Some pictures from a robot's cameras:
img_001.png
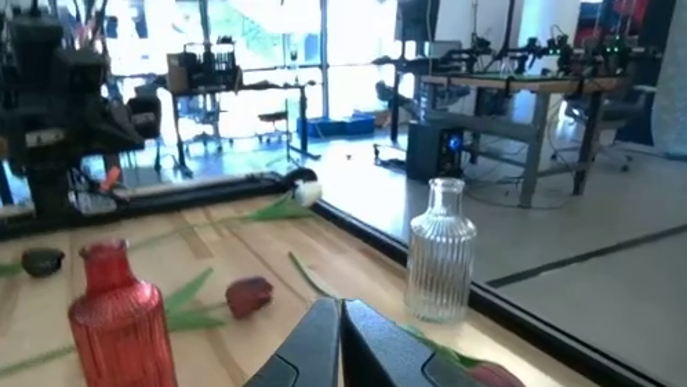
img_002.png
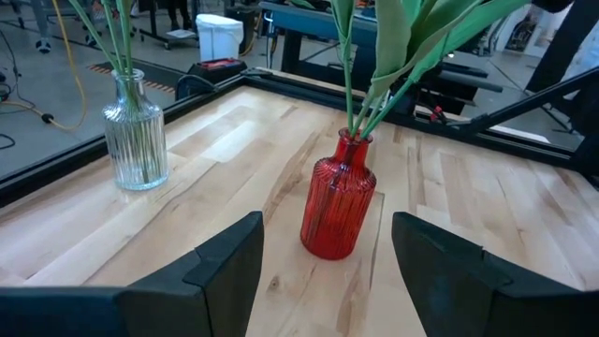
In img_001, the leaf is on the left.
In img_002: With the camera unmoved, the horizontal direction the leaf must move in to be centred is left.
